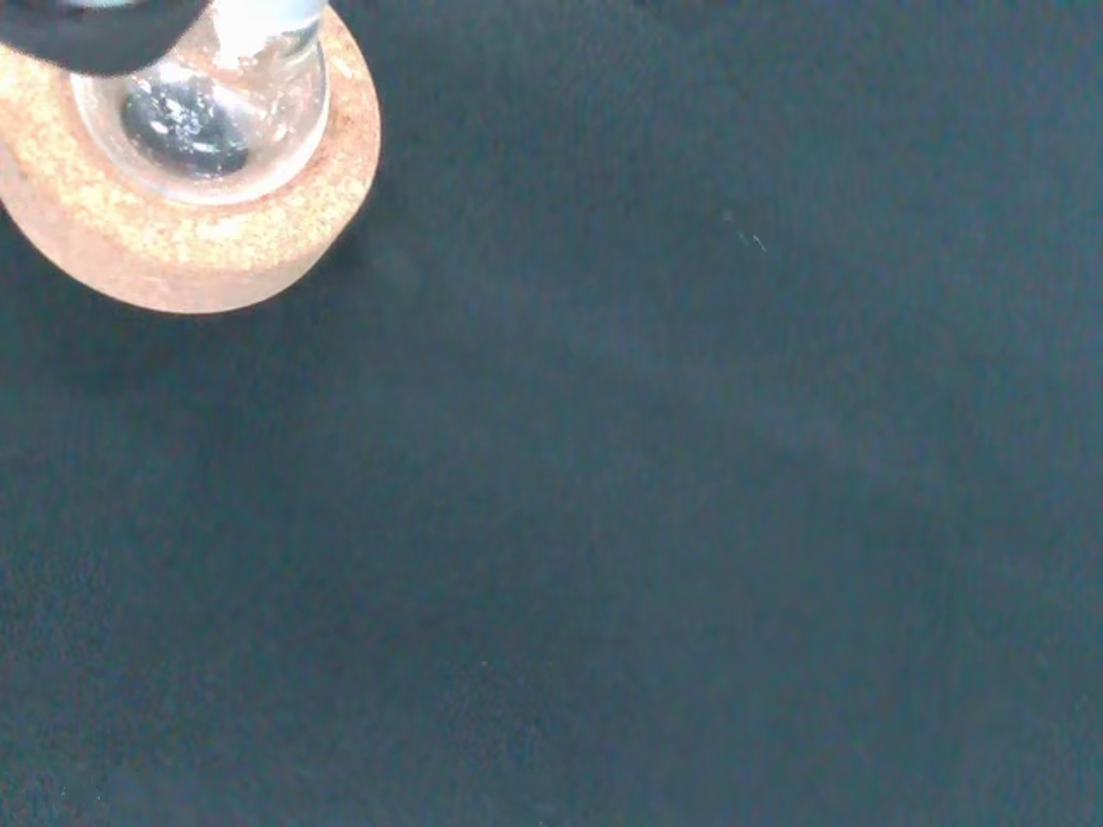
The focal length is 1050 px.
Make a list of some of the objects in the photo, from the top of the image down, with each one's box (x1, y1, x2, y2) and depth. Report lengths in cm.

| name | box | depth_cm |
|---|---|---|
| clear glass flask | [72, 0, 329, 205] | 21.0 |
| round cork ring | [0, 9, 381, 314] | 20.6 |

